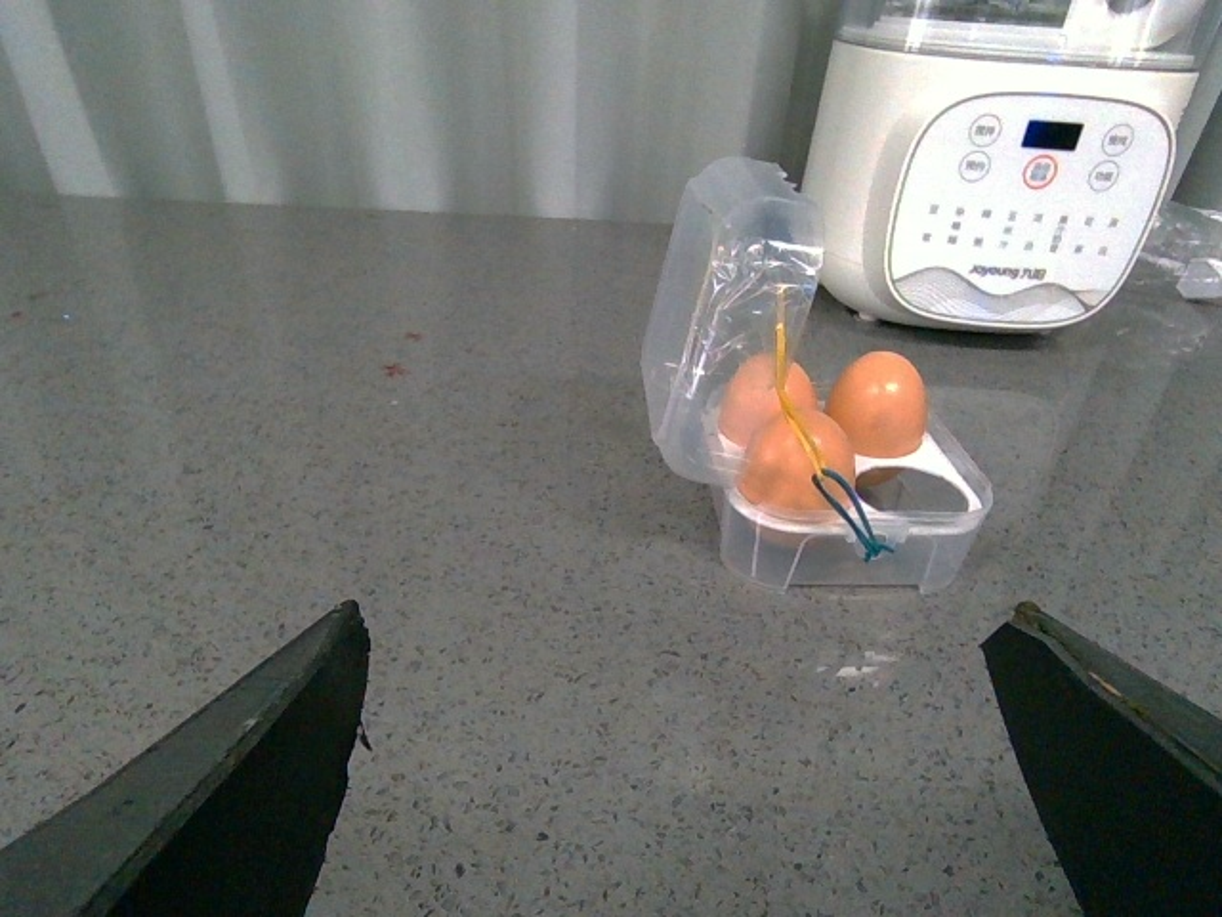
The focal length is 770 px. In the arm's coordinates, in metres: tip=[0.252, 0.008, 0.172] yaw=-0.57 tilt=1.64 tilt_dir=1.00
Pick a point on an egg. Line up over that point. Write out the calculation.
Egg: pixel (749, 402)
Going straight down, the gripper lands: below the image
Error right in the image ≈ 0.042 m
Error up in the image ≈ 0.167 m
Image right, in the arm's axes = (cos(yaw), sin(yaw)) = (cos(-0.57), sin(-0.57)) = (0.842, -0.540)
Image up, in the arm's axes = (-sin(yaw), cos(yaw)) = (0.540, 0.842)
Move = error right × image right + error up × image up = 0.042 × (0.842, -0.540) + 0.167 × (0.540, 0.842) = (0.126, 0.118) m
New position = tip + move = (0.252, 0.008) + (0.126, 0.118) = (0.378, 0.126) m
Length of the move = √(0.126² + 0.118²) = 0.173 m
Lined up already (within 0.02 m)? 0.173 ≥ 0.02, so no
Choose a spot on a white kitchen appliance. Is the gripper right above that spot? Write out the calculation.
White kitchen appliance: pixel (990, 161)
Going straight down, the gripper lands: below the image
Error right in the image ≈ 0.206 m
Error up in the image ≈ 0.374 m
Image right, in the arm's axes = (cos(yaw), sin(yaw)) = (cos(-0.57), sin(-0.57)) = (0.842, -0.540)
Image up, in the arm's axes = (-sin(yaw), cos(yaw)) = (0.540, 0.842)
Move = error right × image right + error up × image up = 0.206 × (0.842, -0.540) + 0.374 × (0.540, 0.842) = (0.375, 0.204) m
New position = tip + move = (0.252, 0.008) + (0.375, 0.204) = (0.627, 0.212) m
Length of the move = √(0.375² + 0.204²) = 0.427 m
Lined up (within 0.02 m)? 0.427 ≥ 0.02, so no
